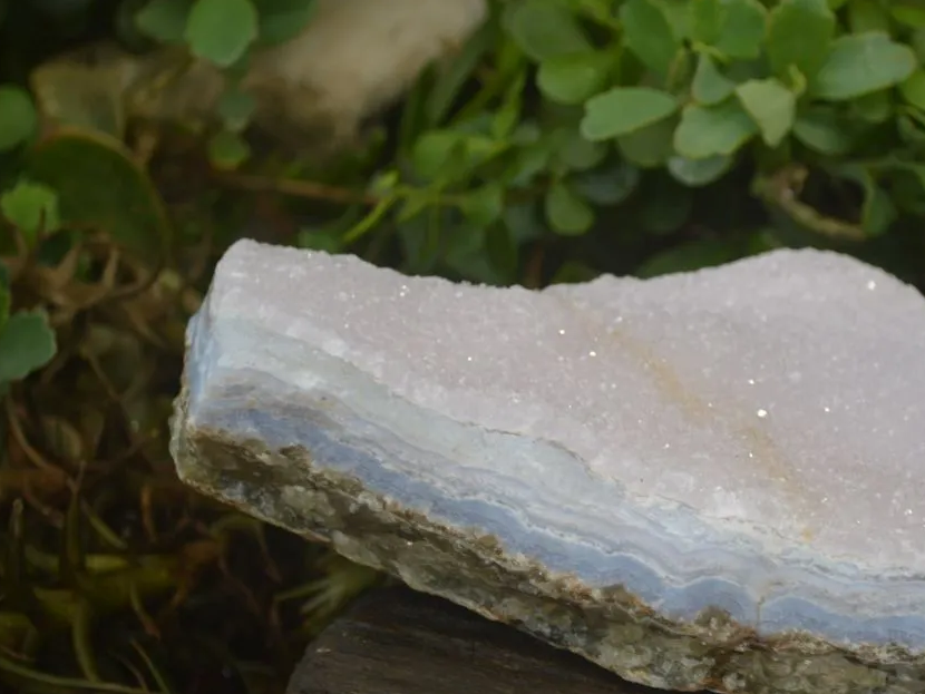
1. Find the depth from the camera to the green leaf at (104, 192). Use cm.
36 cm.
